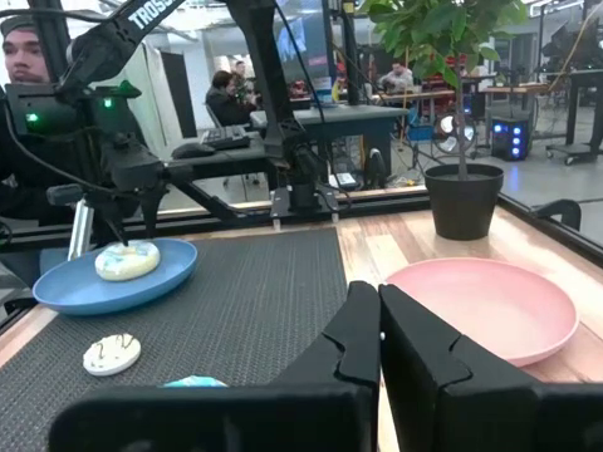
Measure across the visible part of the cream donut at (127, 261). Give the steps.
Real size ≈ 5.0 cm
Edge pixels: (125, 245), (130, 279)
Apparent size = √((130 - 125)² + (279 - 245)²) = 34 px
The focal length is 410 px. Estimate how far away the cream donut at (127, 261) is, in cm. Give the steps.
Depth = focal length × real size / apparent size = 410 × 5.0 / 34 = 60.3 cm
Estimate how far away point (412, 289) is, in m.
0.474
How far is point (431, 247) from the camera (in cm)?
60.1
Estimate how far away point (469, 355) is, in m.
0.067
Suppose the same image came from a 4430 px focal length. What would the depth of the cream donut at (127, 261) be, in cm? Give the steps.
Depth = focal length × real size / apparent size = 4430 × 5.0 / 34 = 651.5 cm
